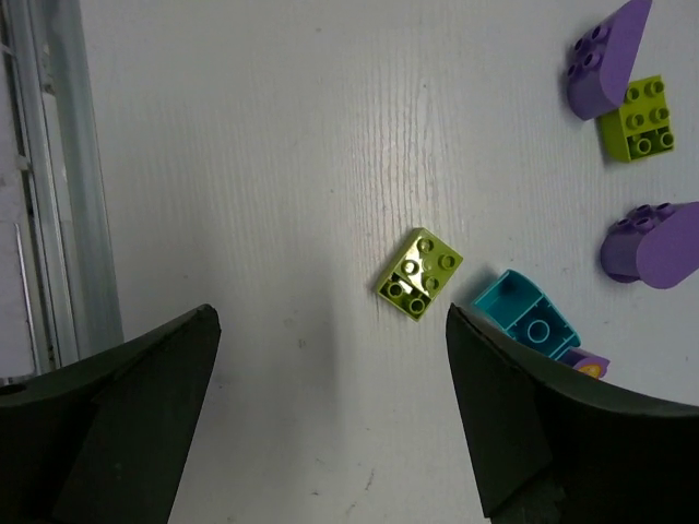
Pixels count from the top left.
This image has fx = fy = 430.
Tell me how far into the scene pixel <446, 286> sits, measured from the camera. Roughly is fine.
27 cm from the camera.

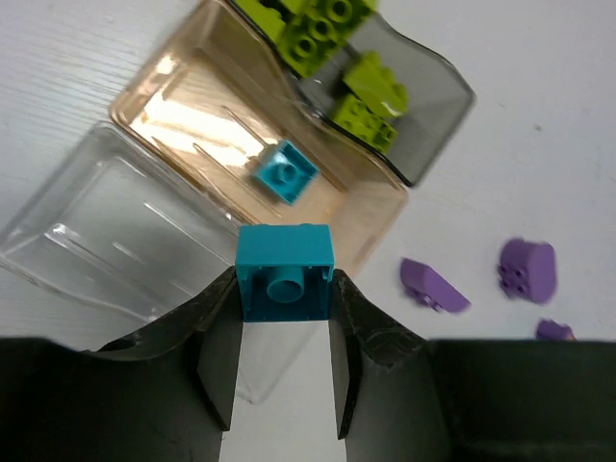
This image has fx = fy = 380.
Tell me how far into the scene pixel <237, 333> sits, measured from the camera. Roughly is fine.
12 cm from the camera.

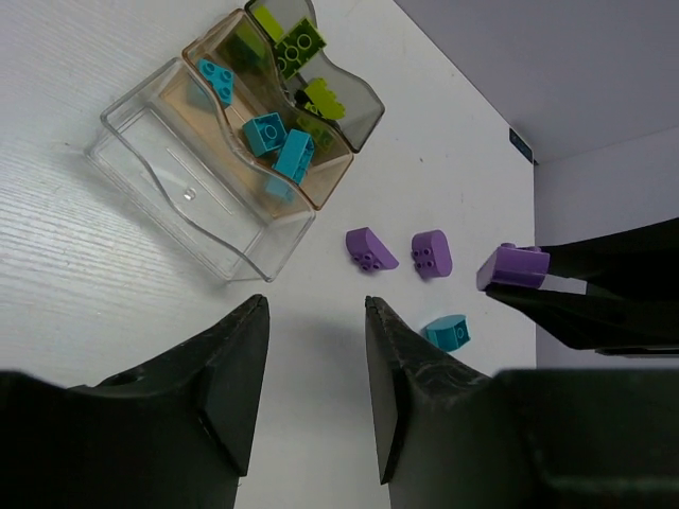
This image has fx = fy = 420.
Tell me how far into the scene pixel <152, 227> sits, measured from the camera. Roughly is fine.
33 cm from the camera.

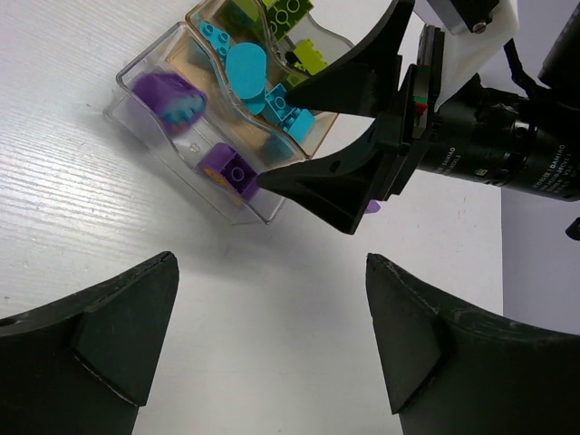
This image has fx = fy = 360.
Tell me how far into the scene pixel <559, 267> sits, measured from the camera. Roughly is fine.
71 cm from the camera.

